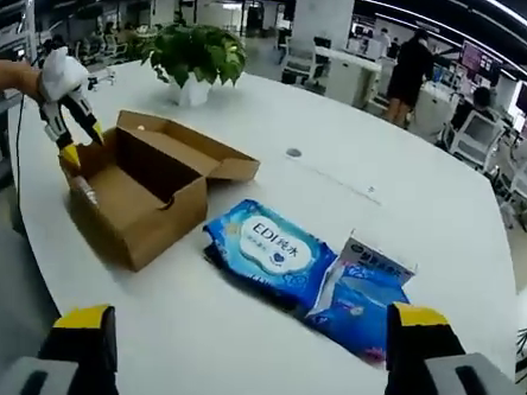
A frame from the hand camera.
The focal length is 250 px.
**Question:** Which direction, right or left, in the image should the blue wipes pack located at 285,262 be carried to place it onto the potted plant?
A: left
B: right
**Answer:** A: left

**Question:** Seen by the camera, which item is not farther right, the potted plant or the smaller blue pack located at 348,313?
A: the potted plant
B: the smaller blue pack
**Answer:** A: the potted plant

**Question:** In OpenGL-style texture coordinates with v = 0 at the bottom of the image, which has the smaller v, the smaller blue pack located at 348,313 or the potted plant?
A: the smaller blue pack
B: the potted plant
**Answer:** A: the smaller blue pack

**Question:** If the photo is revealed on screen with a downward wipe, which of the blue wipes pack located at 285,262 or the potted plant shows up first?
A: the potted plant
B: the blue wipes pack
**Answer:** A: the potted plant

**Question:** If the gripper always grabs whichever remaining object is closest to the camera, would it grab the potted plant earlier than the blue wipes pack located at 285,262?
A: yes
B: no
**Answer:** B: no

